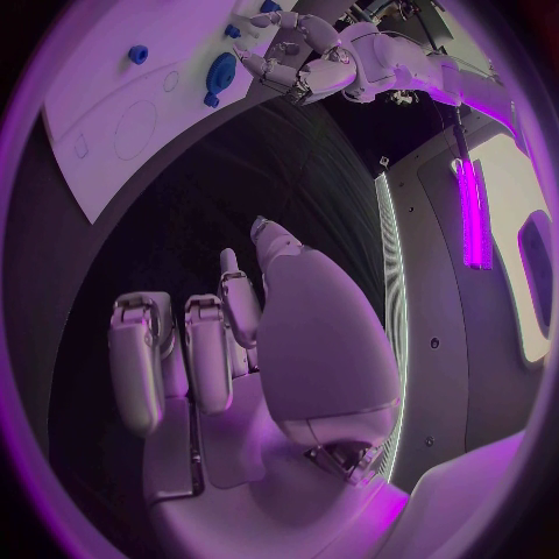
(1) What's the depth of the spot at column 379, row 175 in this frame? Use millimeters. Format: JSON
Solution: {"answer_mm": 2303}
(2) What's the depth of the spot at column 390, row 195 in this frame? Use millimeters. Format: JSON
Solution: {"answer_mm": 1977}
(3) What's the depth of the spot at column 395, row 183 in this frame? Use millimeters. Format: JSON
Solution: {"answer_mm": 1926}
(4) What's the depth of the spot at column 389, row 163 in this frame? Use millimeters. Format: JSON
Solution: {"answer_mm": 2047}
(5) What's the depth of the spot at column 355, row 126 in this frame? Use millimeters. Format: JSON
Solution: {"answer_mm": 1813}
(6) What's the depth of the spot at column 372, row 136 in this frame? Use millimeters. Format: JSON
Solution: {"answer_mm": 1841}
